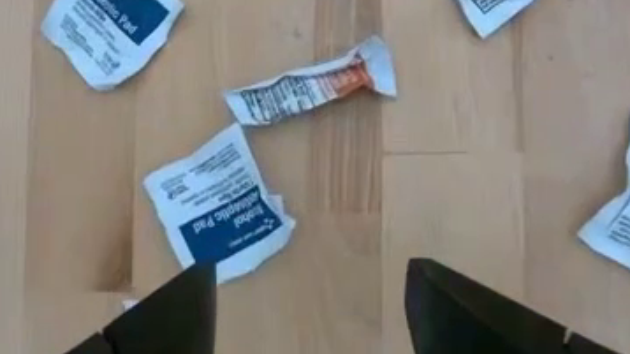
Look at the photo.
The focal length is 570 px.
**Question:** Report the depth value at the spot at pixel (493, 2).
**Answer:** 202 mm

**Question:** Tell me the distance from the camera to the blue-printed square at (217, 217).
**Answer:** 210 mm

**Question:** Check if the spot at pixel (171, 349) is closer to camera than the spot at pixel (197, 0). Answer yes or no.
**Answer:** yes

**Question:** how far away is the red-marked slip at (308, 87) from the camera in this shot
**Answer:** 205 mm

